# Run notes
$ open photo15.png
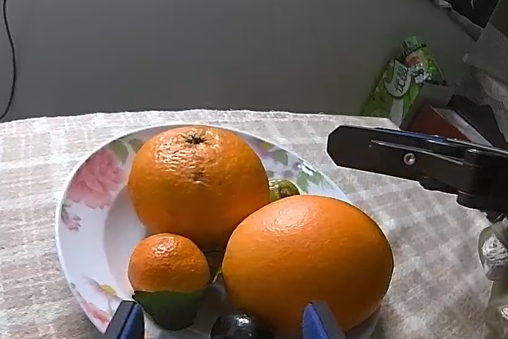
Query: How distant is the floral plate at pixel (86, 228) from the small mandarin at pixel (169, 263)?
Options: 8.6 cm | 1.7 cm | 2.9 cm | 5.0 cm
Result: 5.0 cm
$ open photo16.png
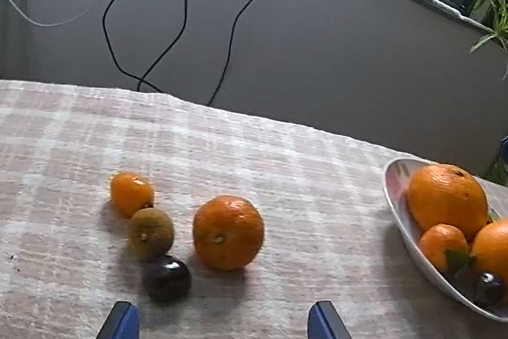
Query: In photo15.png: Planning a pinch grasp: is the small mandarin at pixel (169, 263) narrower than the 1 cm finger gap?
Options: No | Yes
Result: No
